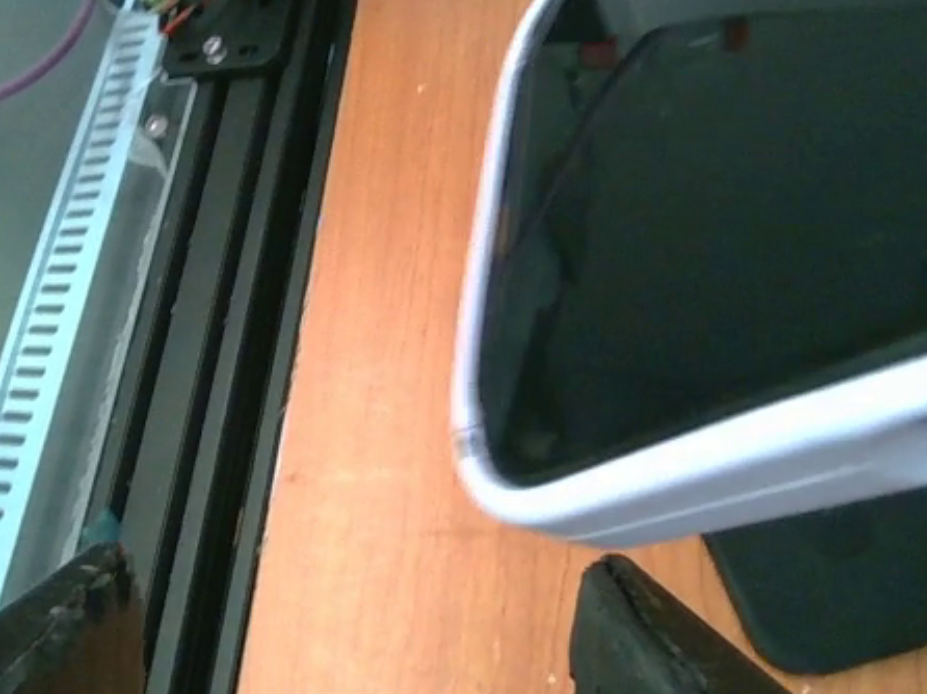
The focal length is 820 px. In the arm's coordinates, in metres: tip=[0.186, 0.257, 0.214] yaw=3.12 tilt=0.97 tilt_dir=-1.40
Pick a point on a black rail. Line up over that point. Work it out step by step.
Black rail: pixel (237, 329)
Going straight down, the gripper lands at: (534, 660)
Error right in the image ≈ -0.116 m
Error up in the image ≈ 0.137 m
Image right, in the arm's axes = (cos(yaw), sin(yaw)) = (cos(3.12), sin(3.12)) = (-1.000, 0.022)
Image up, in the arm's axes = (-sin(yaw), cos(yaw)) = (-0.022, -1.000)
Move = error right · image right + error up · image up = -0.116 · (-1.000, 0.022) + 0.137 · (-0.022, -1.000) = (0.113, -0.140) m
Goal = tip + move = (0.186, 0.257) + (0.113, -0.140) = (0.299, 0.117) m
Distance to move = √(0.113² + (-0.140)²) = 0.180 m
Already lined up (within 0.02 m)? 0.180 ≥ 0.02, so no
